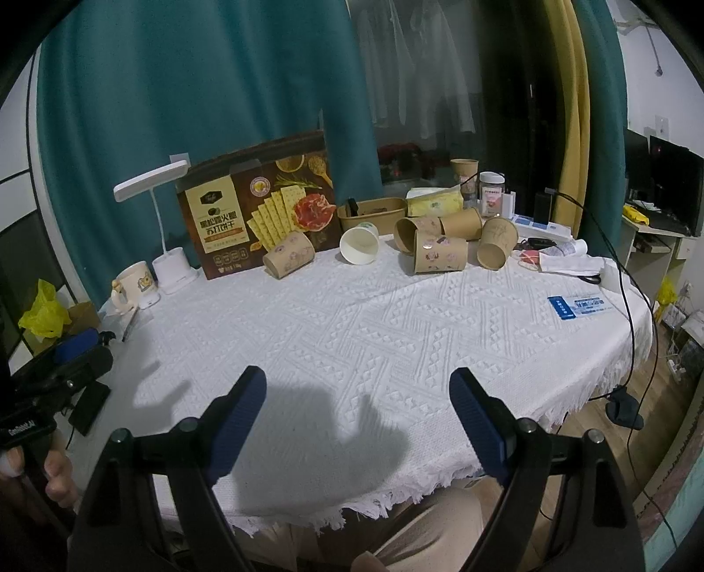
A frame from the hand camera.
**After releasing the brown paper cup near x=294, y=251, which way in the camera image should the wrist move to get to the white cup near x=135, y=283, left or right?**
left

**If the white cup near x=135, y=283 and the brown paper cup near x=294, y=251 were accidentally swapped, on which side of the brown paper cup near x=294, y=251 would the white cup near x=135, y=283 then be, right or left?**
right

